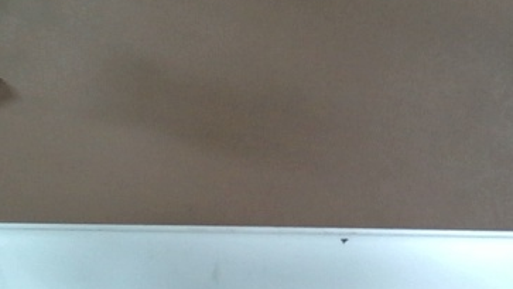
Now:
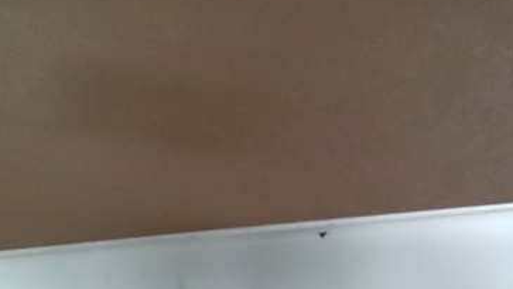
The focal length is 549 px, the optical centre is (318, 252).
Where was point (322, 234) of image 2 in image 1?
[344, 240]
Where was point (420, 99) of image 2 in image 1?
[437, 130]
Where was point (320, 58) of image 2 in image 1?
[349, 83]
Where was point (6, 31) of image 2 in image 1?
[64, 26]
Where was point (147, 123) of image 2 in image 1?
[184, 124]
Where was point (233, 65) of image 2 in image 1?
[269, 80]
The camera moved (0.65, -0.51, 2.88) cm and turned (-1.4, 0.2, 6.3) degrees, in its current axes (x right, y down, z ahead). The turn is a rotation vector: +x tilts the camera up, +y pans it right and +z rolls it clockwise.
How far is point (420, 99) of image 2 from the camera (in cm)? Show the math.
In image 1: (437, 130)
Lens distortion: small
Corrected for the turn = (437, 130) rotated by (1.4, -0.2, -6.3) degrees = (421, 104)
Shift in y = 104 - 99 = 5 px, too small to triangulate
Estimated depth ≈ 36.5 cm
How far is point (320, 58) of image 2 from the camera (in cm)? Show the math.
In image 1: (349, 83)
Lens distortion: small
Corrected for the turn = (349, 83) rotated by (1.4, -0.2, -6.3) degrees = (328, 66)
Shift in x = 328 - 320 = 8 px, too small to triangulate
Estimated depth ≈ 36.9 cm
